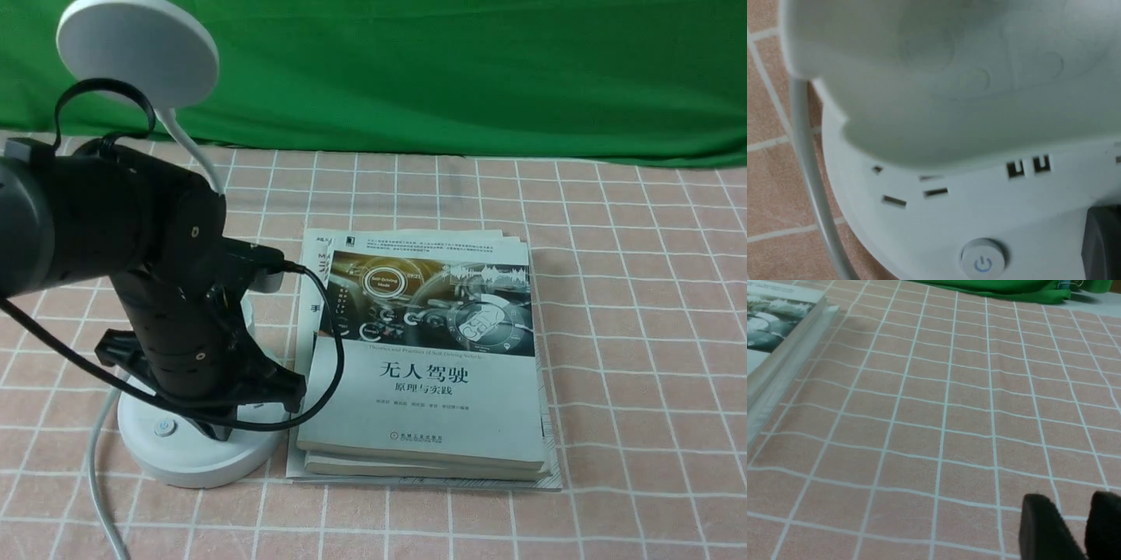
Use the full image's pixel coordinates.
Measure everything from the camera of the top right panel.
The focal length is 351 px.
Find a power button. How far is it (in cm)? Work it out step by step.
Position in the image: (983, 264)
Endpoints: (960, 259), (1004, 259)
Size in the image = 1004 - 960 = 44 px
Actual size ≈ 1.5 cm
Distance = focal length * actual size / size in the image = 351 * 1.5 / 44 = 12.0 cm
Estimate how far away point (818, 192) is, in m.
0.146
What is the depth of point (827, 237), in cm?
14.7
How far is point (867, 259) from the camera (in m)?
0.160
